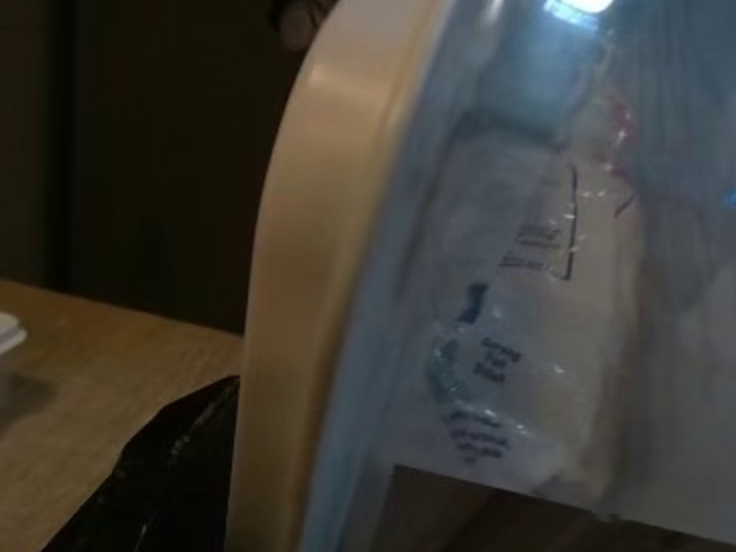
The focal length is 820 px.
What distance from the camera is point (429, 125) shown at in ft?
0.203

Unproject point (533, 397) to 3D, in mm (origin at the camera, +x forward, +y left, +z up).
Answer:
(78, -16, -12)

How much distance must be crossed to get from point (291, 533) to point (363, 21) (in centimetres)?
4.1

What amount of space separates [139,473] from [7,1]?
3.019 ft

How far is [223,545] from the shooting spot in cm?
7.4

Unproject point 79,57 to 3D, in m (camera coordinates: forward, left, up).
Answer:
(0.954, 0.323, 0.245)

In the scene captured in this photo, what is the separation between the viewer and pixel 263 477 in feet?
0.214

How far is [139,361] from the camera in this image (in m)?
0.539

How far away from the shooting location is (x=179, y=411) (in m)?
0.086

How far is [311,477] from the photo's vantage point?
2.50 inches

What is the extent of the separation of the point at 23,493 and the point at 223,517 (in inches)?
14.44

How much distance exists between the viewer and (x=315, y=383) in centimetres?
6.0

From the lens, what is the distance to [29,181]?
38.04 inches

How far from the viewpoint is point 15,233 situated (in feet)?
3.149

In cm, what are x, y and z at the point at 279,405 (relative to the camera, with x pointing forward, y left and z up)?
(6.2, 0.7, -1.0)

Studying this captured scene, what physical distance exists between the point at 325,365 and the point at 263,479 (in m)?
0.012
